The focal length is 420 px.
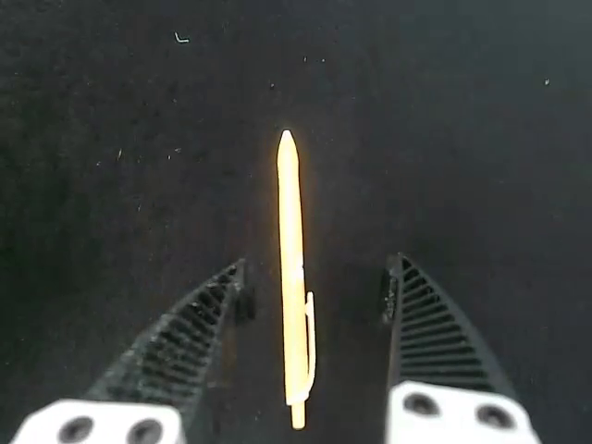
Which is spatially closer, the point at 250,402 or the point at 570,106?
the point at 250,402

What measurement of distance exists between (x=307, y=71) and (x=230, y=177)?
0.081m

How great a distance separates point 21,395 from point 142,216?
88 millimetres

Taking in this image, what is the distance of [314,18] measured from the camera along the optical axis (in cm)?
25.4

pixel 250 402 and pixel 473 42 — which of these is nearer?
pixel 250 402

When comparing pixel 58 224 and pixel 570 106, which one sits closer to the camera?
pixel 58 224

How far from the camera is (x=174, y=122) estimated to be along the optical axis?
216 millimetres

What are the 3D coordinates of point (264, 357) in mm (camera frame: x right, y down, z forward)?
(-18, 63, 193)

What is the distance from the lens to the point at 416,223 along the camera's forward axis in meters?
0.232

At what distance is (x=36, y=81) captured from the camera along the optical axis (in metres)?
0.204

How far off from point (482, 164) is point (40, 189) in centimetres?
23.8

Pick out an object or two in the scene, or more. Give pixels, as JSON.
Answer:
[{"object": "yellow pen", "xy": [294, 277]}]

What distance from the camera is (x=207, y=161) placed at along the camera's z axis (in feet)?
0.704

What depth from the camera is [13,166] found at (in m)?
0.192

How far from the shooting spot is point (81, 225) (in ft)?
0.630

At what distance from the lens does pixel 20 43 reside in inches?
8.15

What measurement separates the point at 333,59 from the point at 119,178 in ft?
0.457

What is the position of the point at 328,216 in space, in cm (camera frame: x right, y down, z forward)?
(1.4, -0.3, 22.1)
